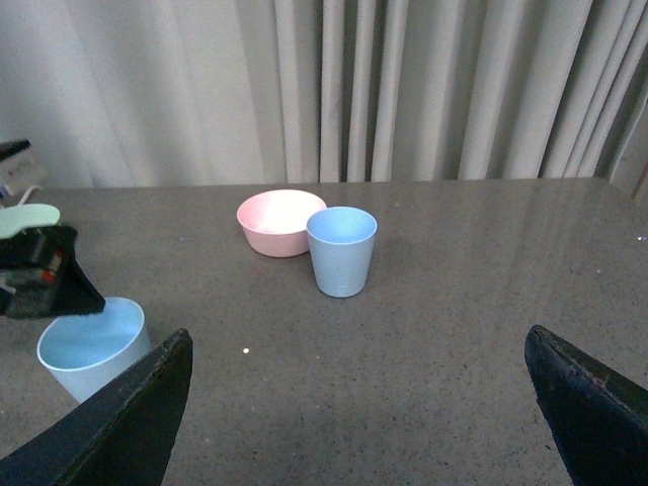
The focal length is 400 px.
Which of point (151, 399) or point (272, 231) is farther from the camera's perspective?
point (272, 231)

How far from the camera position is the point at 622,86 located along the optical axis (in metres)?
0.600

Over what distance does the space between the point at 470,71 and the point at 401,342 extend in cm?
46.9

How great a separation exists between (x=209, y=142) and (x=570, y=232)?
1.884ft

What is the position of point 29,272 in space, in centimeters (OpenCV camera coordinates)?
(-20.0, 1.7, 27.2)

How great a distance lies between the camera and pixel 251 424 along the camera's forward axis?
328 millimetres

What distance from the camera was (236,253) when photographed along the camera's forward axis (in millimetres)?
530

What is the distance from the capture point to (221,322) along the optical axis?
0.424m

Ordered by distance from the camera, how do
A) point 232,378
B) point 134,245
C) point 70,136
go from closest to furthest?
1. point 232,378
2. point 134,245
3. point 70,136

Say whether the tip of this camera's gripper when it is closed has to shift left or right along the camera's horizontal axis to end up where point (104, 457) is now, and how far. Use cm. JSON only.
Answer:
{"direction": "left", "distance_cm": 4.4}

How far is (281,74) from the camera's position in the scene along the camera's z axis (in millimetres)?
597

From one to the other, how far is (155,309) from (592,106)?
2.275 feet

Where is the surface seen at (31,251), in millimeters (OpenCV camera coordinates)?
(-196, 3, 268)

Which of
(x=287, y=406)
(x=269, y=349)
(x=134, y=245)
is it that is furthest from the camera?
(x=134, y=245)

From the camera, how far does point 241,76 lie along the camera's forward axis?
23.68 inches

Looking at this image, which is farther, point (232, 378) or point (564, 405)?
point (232, 378)

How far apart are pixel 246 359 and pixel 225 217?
0.285m

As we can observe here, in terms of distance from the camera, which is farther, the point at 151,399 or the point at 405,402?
the point at 405,402

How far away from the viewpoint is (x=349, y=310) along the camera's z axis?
43.8cm

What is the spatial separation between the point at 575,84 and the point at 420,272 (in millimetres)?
401

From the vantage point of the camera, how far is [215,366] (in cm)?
37.7

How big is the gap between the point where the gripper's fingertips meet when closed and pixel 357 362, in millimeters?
292

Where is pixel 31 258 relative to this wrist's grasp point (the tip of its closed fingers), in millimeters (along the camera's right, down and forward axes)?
(-203, -15, 166)

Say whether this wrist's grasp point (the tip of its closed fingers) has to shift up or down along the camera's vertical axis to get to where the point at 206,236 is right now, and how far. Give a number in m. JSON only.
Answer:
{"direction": "up", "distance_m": 0.038}

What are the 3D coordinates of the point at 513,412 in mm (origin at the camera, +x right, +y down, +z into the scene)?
(158, 137, 333)

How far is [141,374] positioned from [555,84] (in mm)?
701

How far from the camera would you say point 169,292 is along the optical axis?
0.467 metres
